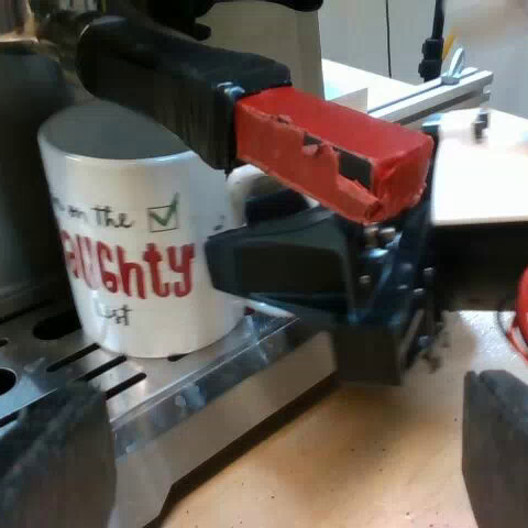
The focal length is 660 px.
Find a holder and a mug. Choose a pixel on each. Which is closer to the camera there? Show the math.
Holder: pixel (336, 149), depth ≈ 14.2 cm
Mug: pixel (133, 263), depth ≈ 26.8 cm
Compare the depths: 14.2 < 26.8
Answer: holder
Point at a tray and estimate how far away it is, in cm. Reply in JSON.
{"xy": [8, 380], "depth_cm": 29.3}
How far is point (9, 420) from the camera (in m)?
0.269
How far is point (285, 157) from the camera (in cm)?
15.4
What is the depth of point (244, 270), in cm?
23.3
